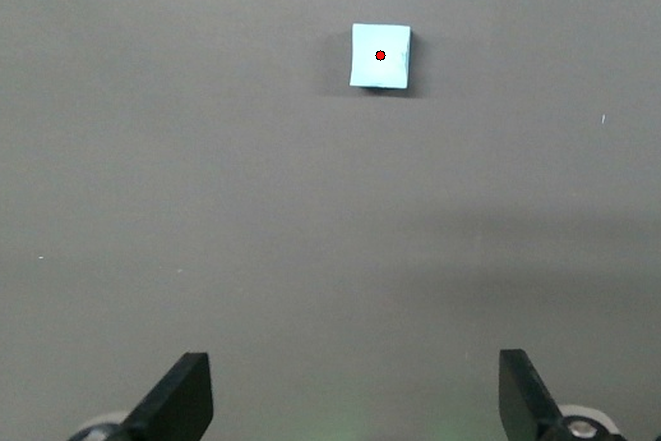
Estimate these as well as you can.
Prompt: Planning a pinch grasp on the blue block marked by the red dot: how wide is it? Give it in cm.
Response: 6.0 cm

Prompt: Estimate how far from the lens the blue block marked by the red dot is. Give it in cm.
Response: 50.0 cm

